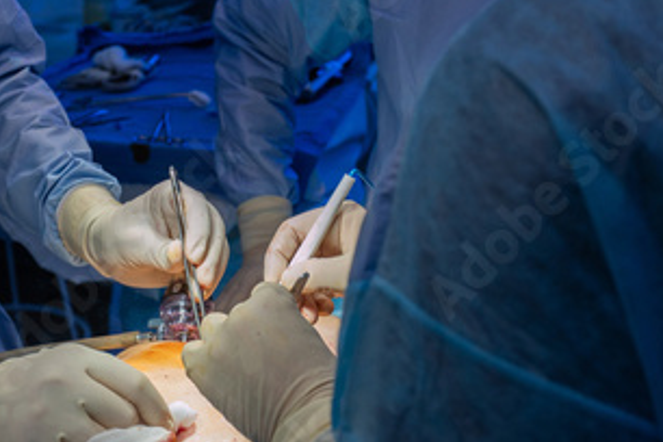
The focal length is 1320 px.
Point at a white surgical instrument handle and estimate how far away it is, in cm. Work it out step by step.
Position in the image: (323, 222)
Edge pixels: (289, 267), (352, 174)
Apparent size = √((352 - 289)² + (267 - 174)²) = 112 px
True size ≈ 9.9 cm
Depth = focal length · true size / apparent size = 1320 · 9.9 / 112 = 116.7 cm
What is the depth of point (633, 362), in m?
0.628
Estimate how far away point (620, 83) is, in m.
0.618
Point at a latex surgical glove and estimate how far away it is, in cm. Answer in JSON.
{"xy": [14, 401], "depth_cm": 98.7}
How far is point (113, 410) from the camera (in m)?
0.986
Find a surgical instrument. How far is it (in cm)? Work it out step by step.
Position in the image: (185, 258)
Edge pixels: (172, 167), (200, 326)
Apparent size = √((200 - 172)² + (326 - 167)²) = 161 px
True size ≈ 14.0 cm
Depth = focal length · true size / apparent size = 1320 · 14.0 / 161 = 114.8 cm
